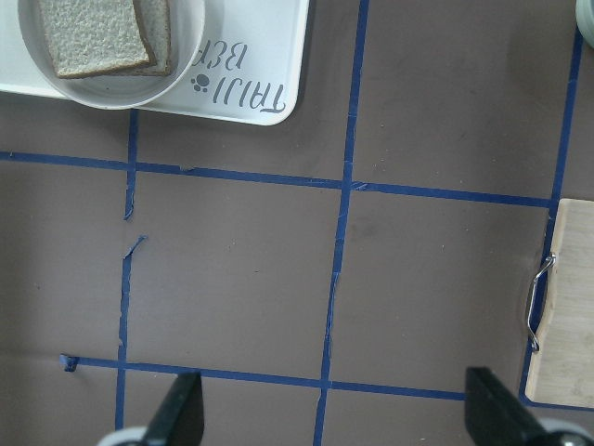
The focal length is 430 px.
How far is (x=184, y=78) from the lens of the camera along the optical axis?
479 millimetres

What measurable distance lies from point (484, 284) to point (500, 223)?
0.239 feet

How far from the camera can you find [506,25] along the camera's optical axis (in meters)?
0.463

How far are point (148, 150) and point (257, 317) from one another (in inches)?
8.93

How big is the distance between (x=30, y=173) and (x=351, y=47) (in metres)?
0.387

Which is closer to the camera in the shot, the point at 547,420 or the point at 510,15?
the point at 510,15

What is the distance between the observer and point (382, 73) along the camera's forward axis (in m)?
0.472

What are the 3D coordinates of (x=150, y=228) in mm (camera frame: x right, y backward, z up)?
(-169, -491, -6)

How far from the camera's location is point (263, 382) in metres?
0.517

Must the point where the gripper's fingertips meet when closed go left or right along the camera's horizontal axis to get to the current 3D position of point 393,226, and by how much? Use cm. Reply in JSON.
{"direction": "right", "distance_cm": 9.6}

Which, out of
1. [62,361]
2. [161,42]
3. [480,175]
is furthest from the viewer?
[62,361]

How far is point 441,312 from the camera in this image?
19.79 inches

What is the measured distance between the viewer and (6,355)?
519 millimetres

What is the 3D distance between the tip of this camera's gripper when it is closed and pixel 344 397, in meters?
0.390

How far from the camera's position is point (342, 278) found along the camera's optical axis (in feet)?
1.641

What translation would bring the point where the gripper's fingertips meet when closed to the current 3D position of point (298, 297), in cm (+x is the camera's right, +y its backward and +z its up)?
(-1.2, -34.4, -3.0)

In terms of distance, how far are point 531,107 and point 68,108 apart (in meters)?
0.515

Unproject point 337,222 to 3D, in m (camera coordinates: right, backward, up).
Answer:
(0.044, -0.493, 0.001)

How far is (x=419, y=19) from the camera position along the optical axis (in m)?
0.465

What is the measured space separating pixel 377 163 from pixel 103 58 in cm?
30.9

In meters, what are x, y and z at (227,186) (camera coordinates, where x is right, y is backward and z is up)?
(-0.080, -0.488, 0.042)

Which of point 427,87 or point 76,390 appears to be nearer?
point 427,87

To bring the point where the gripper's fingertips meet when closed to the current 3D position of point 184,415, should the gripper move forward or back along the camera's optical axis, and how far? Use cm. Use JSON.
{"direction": "back", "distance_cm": 3.6}

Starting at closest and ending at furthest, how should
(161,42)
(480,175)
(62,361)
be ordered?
(161,42) → (480,175) → (62,361)

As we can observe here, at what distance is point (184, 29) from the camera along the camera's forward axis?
0.474 metres

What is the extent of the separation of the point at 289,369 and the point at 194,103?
12.83 inches

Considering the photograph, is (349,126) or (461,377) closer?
(349,126)
